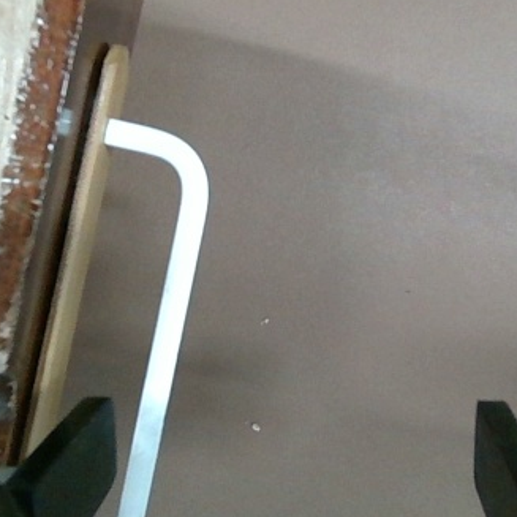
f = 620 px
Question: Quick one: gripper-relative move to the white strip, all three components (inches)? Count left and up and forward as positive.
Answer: +1.7, +3.1, -0.1

